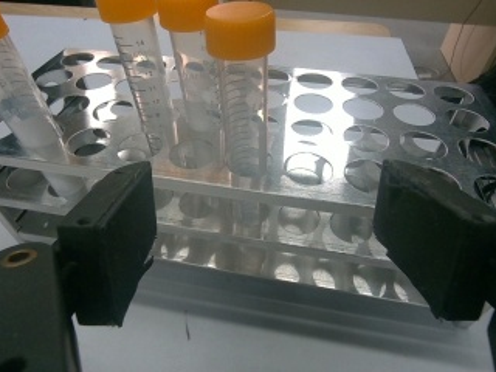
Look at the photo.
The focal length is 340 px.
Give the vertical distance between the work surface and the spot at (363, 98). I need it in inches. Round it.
3 inches
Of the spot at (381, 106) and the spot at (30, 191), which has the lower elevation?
The spot at (30, 191)
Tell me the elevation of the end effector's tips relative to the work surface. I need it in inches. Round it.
3 inches
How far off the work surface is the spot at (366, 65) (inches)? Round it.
0 inches
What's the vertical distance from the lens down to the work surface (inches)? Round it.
6 inches
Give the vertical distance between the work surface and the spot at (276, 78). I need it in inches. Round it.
3 inches
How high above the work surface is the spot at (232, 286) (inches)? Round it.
0 inches
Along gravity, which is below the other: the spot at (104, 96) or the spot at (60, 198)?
The spot at (60, 198)
